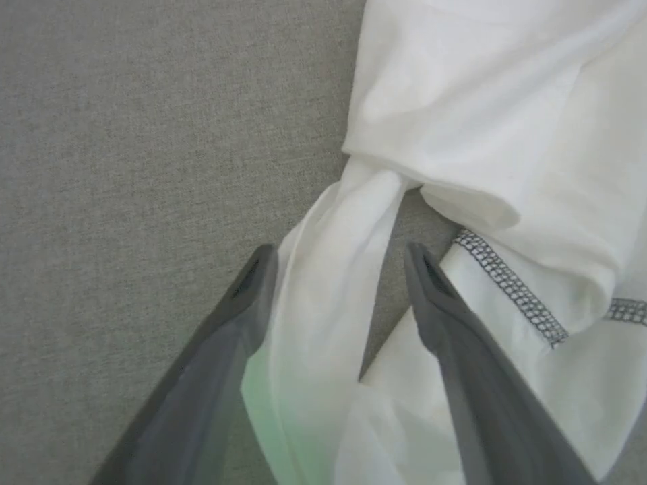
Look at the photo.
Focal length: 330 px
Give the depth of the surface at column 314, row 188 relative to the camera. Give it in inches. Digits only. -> 5.7
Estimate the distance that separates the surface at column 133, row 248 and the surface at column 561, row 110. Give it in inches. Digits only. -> 7.2
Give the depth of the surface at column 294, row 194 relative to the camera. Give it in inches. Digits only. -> 5.6
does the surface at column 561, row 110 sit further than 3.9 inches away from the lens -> yes
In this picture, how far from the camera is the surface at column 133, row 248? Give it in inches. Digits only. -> 5.2
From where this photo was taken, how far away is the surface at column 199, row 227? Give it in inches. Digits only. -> 5.3
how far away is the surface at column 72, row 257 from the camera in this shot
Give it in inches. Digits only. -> 5.2
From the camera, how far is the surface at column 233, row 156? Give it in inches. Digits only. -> 5.4
